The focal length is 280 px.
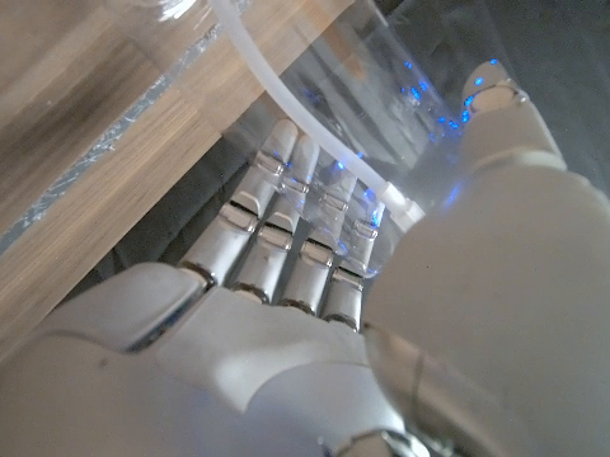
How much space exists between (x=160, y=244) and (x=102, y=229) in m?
0.122

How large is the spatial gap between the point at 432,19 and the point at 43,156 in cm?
60.5

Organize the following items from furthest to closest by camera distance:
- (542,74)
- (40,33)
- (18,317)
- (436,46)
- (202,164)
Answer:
(542,74) → (436,46) → (202,164) → (18,317) → (40,33)

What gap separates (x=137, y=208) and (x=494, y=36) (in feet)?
2.308

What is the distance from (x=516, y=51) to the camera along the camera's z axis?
0.581 m

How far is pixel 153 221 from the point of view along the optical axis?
43.7 cm

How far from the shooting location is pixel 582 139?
2.158 ft

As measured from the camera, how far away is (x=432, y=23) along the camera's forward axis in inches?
20.47

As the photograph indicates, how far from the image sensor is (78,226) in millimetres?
261

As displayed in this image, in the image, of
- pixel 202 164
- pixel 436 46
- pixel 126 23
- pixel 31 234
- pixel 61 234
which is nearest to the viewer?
pixel 126 23

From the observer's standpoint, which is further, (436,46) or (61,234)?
(436,46)

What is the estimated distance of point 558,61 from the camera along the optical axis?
612 millimetres

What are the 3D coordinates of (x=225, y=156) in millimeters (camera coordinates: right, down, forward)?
(-122, -102, 449)

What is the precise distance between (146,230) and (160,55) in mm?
326

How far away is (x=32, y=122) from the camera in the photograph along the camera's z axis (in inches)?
5.11

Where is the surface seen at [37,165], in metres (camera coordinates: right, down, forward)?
(-0.139, -0.030, 0.154)

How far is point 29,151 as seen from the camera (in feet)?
0.466

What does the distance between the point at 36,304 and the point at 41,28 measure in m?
0.360

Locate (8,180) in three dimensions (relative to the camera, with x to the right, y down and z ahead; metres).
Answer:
(-0.145, -0.021, 0.145)

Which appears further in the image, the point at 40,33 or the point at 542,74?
the point at 542,74

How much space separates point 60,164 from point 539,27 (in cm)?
83.5

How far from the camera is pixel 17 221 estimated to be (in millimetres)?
179

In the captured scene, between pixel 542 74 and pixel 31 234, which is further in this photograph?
pixel 542 74
